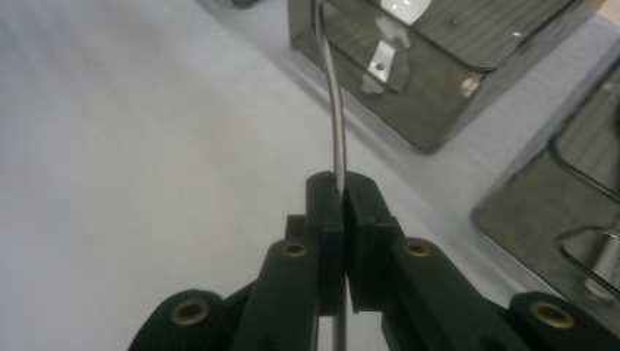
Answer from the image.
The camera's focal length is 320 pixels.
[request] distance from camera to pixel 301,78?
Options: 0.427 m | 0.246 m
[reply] 0.246 m
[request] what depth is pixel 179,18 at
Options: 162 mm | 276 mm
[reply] 276 mm
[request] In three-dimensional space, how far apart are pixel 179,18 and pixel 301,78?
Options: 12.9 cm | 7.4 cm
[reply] 12.9 cm
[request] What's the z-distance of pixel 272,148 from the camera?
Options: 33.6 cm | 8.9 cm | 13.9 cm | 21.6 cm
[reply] 21.6 cm
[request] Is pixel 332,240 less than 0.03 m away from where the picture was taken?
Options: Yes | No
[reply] No
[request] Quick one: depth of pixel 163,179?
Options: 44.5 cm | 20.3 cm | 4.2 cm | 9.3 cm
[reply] 20.3 cm
